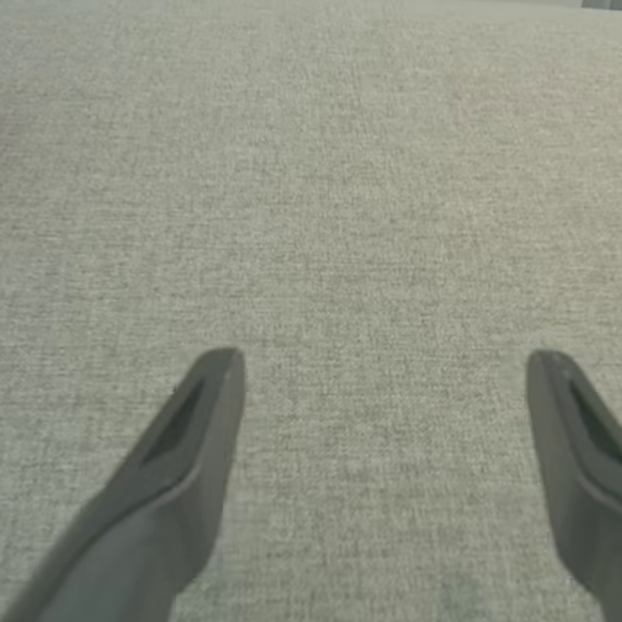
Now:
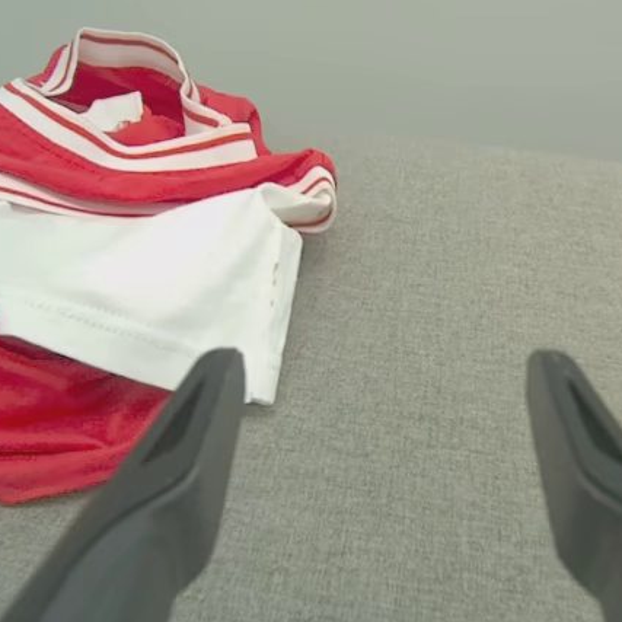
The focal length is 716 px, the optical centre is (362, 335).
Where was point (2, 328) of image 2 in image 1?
out of view
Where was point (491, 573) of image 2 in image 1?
out of view
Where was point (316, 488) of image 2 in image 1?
out of view
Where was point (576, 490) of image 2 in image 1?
on the gripper
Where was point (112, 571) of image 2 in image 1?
on the gripper
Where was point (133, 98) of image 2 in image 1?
out of view
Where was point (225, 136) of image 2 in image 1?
out of view
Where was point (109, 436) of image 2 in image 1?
out of view
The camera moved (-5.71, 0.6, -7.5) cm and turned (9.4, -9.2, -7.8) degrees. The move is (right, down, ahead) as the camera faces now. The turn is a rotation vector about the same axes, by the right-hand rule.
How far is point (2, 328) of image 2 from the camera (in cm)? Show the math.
In image 1: out of view, so can't triangulate
Estimated depth ≈ 19.6 cm
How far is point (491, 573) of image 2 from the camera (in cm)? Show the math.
In image 1: out of view, so can't triangulate
Estimated depth ≈ 18.8 cm
